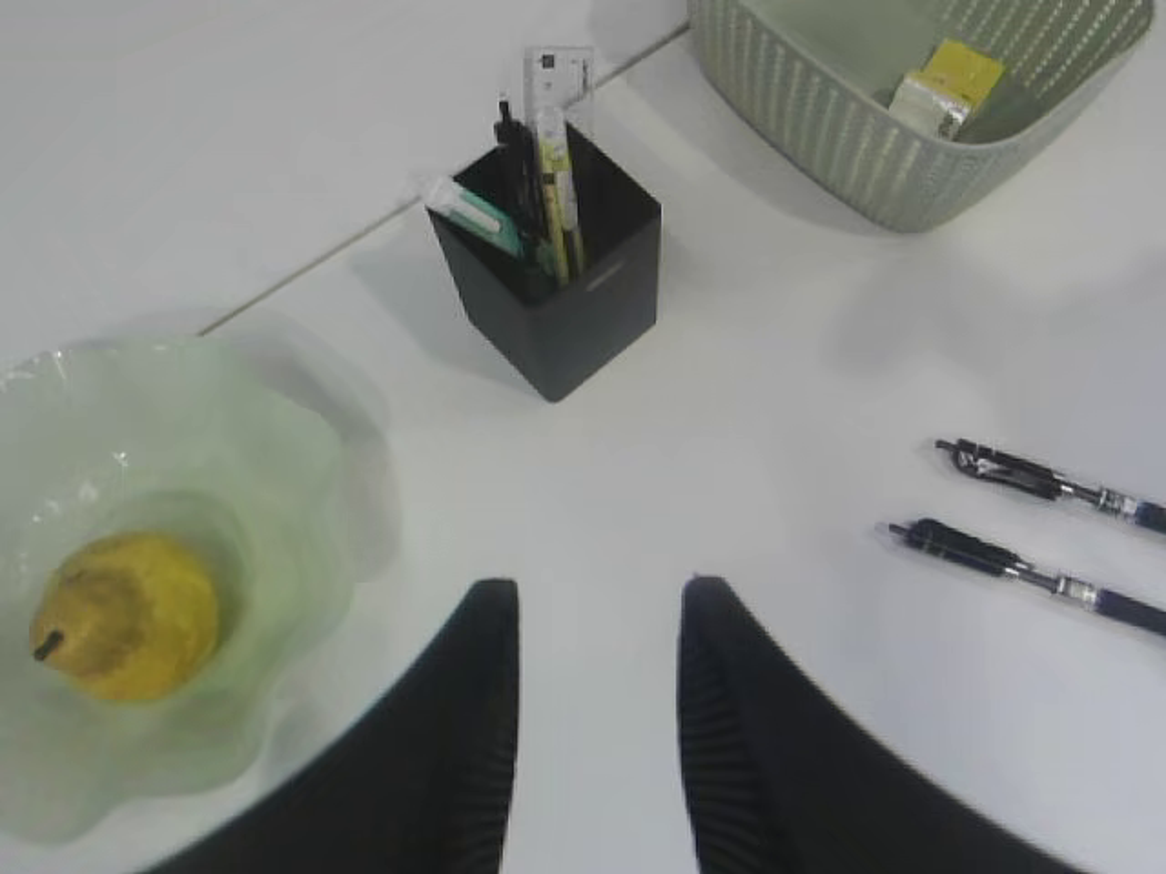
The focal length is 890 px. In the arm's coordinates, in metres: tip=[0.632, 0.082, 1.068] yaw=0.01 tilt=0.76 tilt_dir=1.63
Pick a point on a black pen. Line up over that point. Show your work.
Black pen: pixel (930, 536)
Spot straight below the gripper: (620, 738)
Gap right in the image ≈ 0.141 m
Gap up in the image ≈ 0.088 m
Image right, in the arm's axes = (cos(yaw), sin(yaw)) = (cos(0.01), sin(0.01)) = (1.000, 0.010)
Image up, in the arm's axes = (-sin(yaw), cos(yaw)) = (-0.010, 1.000)
Move = gap right × image right + gap up × image up = 0.141 × (1.000, 0.010) + 0.088 × (-0.010, 1.000) = (0.140, 0.089) m
Target = tip + move = (0.632, 0.082) + (0.140, 0.089) = (0.772, 0.171) m
Length of the move = √(0.140² + 0.089²) = 0.166 m
Lined up already (within 0.02 m)? 0.166 ≥ 0.02, so no
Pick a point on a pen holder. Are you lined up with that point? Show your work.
Pen holder: pixel (556, 332)
Spot straight below the gripper: (620, 738)
Gap right in the image ≈ -0.027 m
Gap up in the image ≈ 0.162 m
Image right, in the arm's axes = (cos(yaw), sin(yaw)) = (cos(0.01), sin(0.01)) = (1.000, 0.010)
Image up, in the arm's axes = (-sin(yaw), cos(yaw)) = (-0.010, 1.000)
Move = gap right × image right + gap up × image up = -0.027 × (1.000, 0.010) + 0.162 × (-0.010, 1.000) = (-0.029, 0.162) m
Target = tip + move = (0.632, 0.082) + (-0.029, 0.162) = (0.603, 0.244) m
Length of the move = √((-0.029)² + 0.162²) = 0.165 m
Lined up (within 0.02 m)? 0.165 ≥ 0.02, so no
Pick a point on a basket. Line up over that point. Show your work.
Basket: pixel (811, 71)
Spot straight below the gripper: (620, 738)
Gap right in the image ≈ 0.090 m
Gap up in the image ≈ 0.288 m
Image right, in the arm's axes = (cos(yaw), sin(yaw)) = (cos(0.01), sin(0.01)) = (1.000, 0.010)
Image up, in the arm's axes = (-sin(yaw), cos(yaw)) = (-0.010, 1.000)
Move = gap right × image right + gap up × image up = 0.090 × (1.000, 0.010) + 0.288 × (-0.010, 1.000) = (0.087, 0.289) m
Target = tip + move = (0.632, 0.082) + (0.087, 0.289) = (0.719, 0.371) m
Length of the move = √(0.087² + 0.289²) = 0.302 m
Lined up already (within 0.02 m)? 0.302 ≥ 0.02, so no
